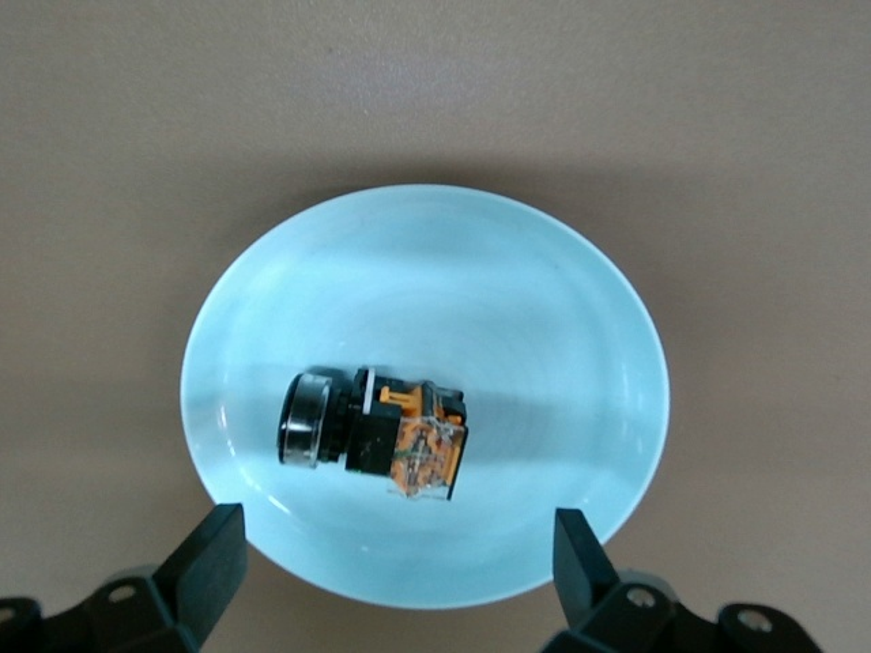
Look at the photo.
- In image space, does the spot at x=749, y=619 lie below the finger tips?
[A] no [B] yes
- [B]
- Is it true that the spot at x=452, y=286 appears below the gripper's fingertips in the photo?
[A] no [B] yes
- [A]
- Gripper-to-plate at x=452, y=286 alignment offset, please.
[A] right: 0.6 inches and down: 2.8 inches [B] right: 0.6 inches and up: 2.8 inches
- [B]
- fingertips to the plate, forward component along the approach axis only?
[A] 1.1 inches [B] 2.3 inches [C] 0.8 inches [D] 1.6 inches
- [D]
